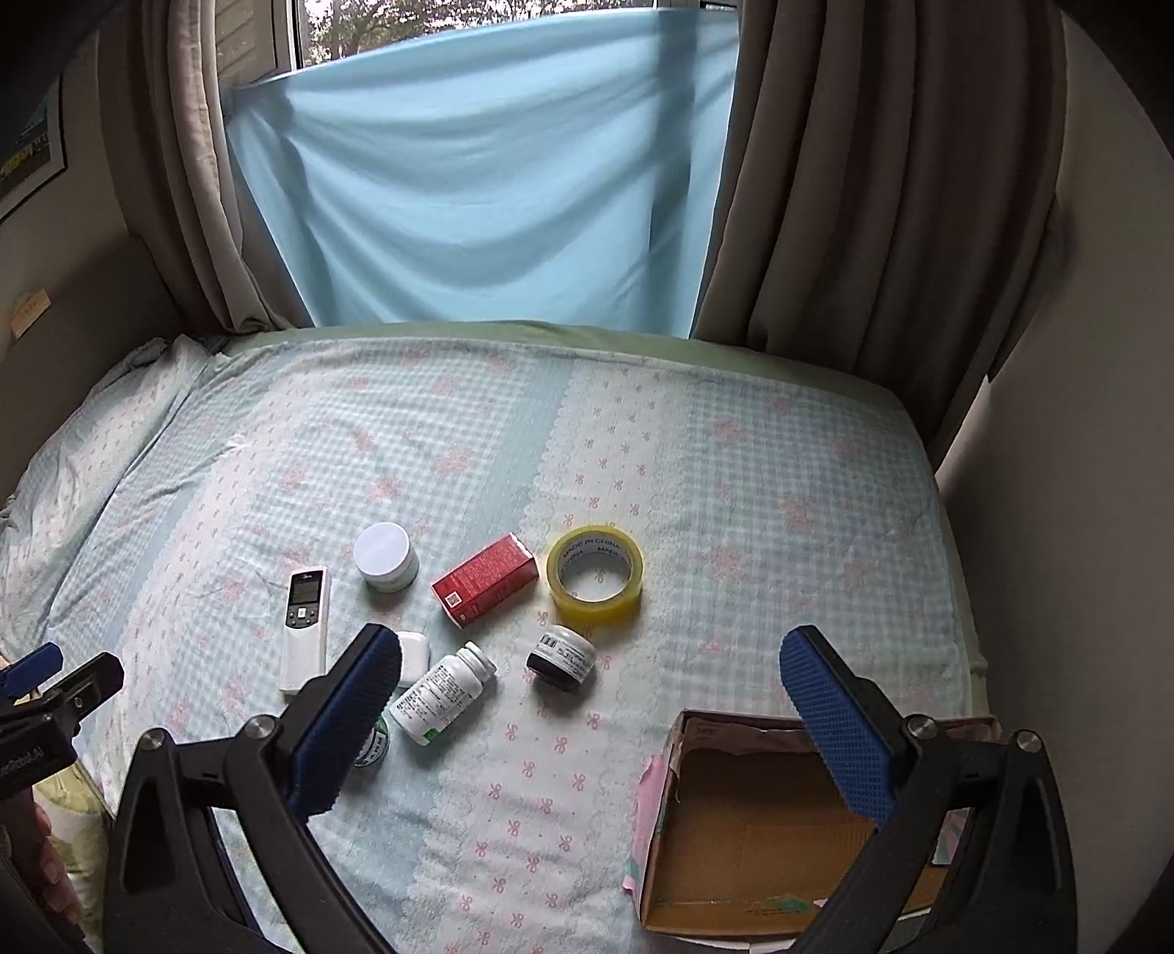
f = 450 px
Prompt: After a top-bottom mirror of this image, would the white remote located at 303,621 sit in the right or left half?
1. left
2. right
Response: 1

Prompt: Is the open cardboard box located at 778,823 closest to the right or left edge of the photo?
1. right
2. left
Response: 1

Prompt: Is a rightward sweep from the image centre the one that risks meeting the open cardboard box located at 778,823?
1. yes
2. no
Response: 1

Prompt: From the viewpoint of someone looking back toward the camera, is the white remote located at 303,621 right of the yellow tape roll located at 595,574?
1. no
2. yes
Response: 2

